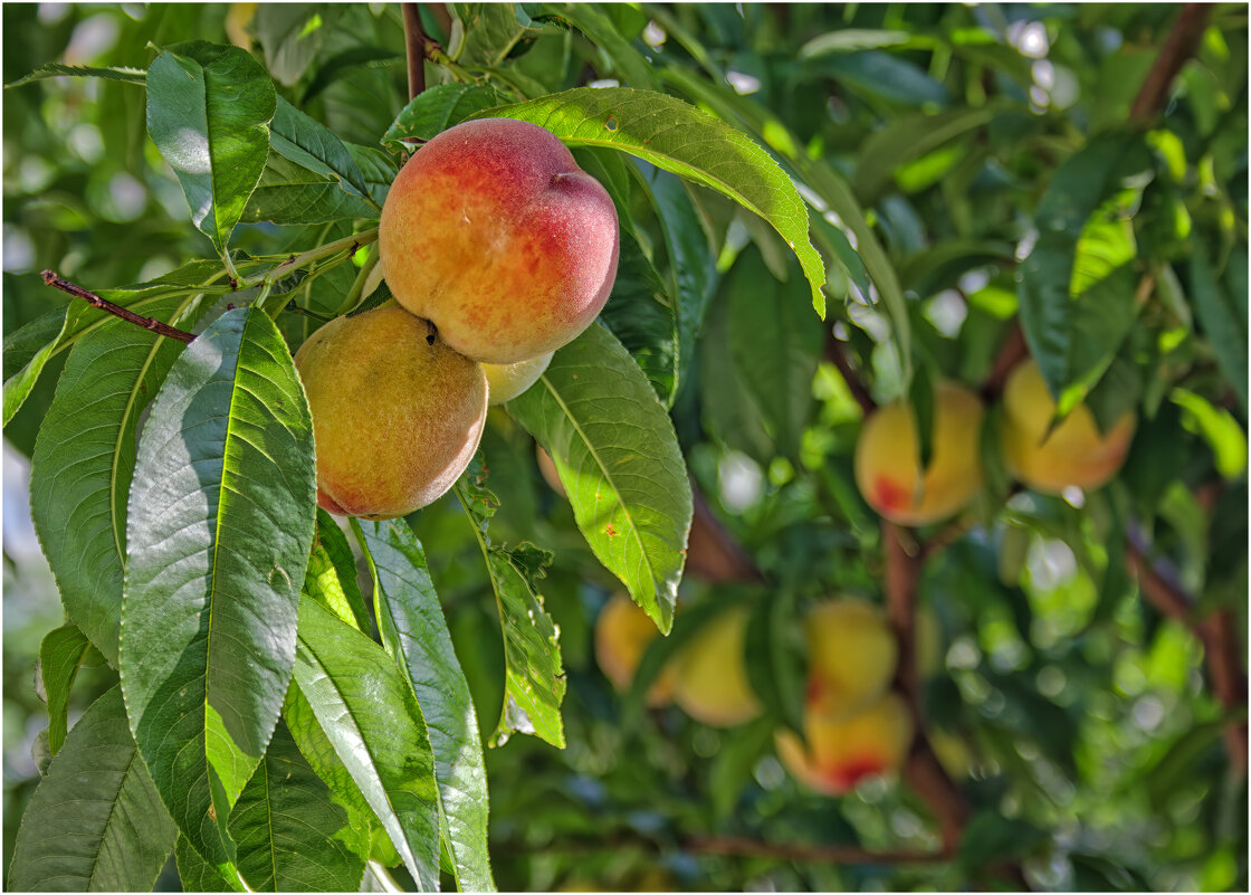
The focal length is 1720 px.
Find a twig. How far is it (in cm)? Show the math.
Location: (115, 308)
Edge pixels: (41, 274), (190, 341)
Apparent span = √((190 − 41)² + (341 − 274)²) = 163 px
True span ≈ 4.5 cm
Depth = focal length × true span ÷ apparent span = 1720 × 4.5 ÷ 163 = 47.5 cm
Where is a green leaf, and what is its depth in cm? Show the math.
Location: (217, 569)
Edge pixels: (191, 844), (241, 308)
Apparent span = √((241 − 191)² + (844 − 308)²) = 538 px
True span ≈ 13.5 cm
Depth = focal length × true span ÷ apparent span = 1720 × 13.5 ÷ 538 = 43.2 cm
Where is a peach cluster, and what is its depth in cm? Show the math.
Location: (457, 311)
Edge pixels: (336, 510), (559, 142)
Apparent span = √((559 − 336)² + (510 − 142)²) = 430 px
True span ≈ 12.3 cm
Depth = focal length × true span ÷ apparent span = 1720 × 12.3 ÷ 430 = 49.2 cm
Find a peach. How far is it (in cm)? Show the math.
Location: (498, 240)
Edge pixels: (420, 148), (579, 333)
Apparent span = √((579 − 420)² + (333 − 148)²) = 244 px
True span ≈ 6.9 cm
Depth = focal length × true span ÷ apparent span = 1720 × 6.9 ÷ 244 = 48.6 cm
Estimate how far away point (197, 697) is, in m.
0.43
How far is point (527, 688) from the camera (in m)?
0.58
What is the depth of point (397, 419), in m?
0.49
